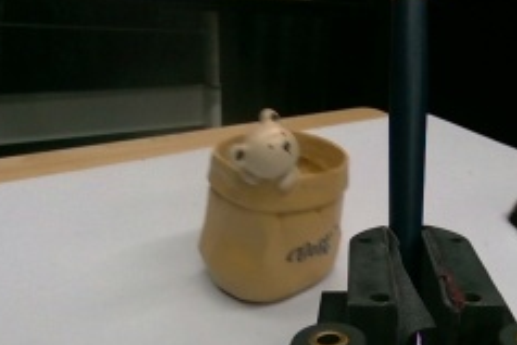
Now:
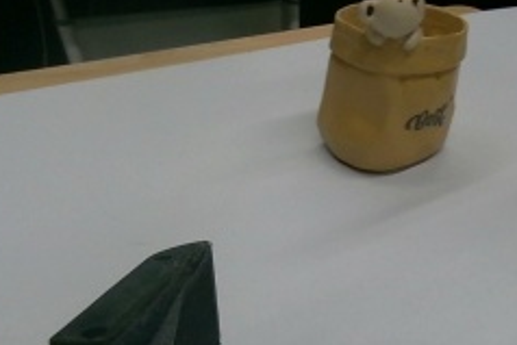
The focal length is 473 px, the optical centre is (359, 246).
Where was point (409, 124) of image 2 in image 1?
[290, 257]
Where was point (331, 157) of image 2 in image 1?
[212, 285]
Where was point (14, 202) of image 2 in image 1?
out of view
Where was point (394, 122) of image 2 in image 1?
[273, 256]
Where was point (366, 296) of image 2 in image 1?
out of view
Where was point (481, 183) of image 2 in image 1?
hidden
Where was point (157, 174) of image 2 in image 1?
[7, 313]
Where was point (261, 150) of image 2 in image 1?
[137, 278]
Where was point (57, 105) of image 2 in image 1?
out of view
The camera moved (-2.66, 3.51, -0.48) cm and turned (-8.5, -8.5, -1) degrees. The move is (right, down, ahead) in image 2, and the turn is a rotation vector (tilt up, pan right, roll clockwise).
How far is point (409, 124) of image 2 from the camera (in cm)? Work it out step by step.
Match in image 1: (290, 257)
Lens distortion: small
Without the rotation = (290, 257) rotated by (8.5, 8.5, 1) degrees = (361, 186)
Shift in y = 186 - 124 = 62 px
Pixels from centre = 186 - 246 = -60 px
Depth = (focal length * move down - pixels from centre * move ahead) / shift = (473 * 3.51 - (-60) * (-0.48)) / 62 = (1660.23 - 28.8) / 62 = 1631.43 / 62 = 26.3 cm
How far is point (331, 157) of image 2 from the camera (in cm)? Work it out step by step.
Match in image 1: (212, 285)
Lens distortion: small
Without the rotation = (212, 285) rotated by (8.5, 8.5, 1) degrees = (286, 213)
Shift in y = 213 - 157 = 56 px
Pixels from centre = 213 - 246 = -33 px
Depth = (focal length * move down - pixels from centre * move ahead) / shift = (473 * 3.51 - (-33) * (-0.48)) / 56 = (1660.23 - 15.84) / 56 = 1644.39 / 56 = 29.4 cm
